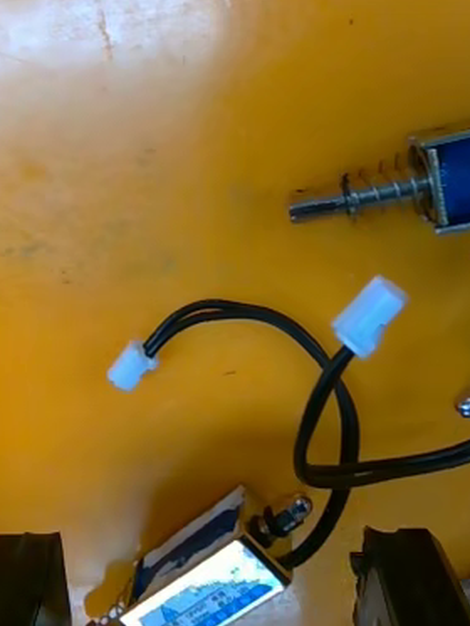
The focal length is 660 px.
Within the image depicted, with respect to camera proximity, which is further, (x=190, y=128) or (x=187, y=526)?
(x=187, y=526)

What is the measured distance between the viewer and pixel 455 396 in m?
0.121

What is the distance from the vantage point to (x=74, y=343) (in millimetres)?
123

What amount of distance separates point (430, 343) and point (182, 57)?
6.6 cm

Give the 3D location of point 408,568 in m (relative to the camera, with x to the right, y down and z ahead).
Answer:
(0.024, 0.035, 0.095)

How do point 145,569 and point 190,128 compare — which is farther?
point 145,569

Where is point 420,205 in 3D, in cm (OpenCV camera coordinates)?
(3.0, -1.8, 10.7)

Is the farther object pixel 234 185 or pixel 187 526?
pixel 187 526

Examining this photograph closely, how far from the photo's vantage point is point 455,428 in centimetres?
12.5

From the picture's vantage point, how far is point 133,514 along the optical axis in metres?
0.134

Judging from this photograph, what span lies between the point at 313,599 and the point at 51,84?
0.364ft

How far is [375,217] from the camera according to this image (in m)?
0.113

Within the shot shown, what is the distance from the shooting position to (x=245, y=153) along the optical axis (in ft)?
0.364

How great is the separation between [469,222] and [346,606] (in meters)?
0.083

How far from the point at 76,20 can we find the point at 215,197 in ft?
0.124

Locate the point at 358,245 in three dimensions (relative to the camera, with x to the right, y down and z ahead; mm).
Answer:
(21, -12, 115)

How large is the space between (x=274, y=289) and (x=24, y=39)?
0.061 metres

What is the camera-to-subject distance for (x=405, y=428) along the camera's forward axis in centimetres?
12.5

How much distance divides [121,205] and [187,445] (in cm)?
4.7

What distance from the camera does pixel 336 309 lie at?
11.9 cm

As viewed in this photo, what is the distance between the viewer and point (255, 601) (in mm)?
120
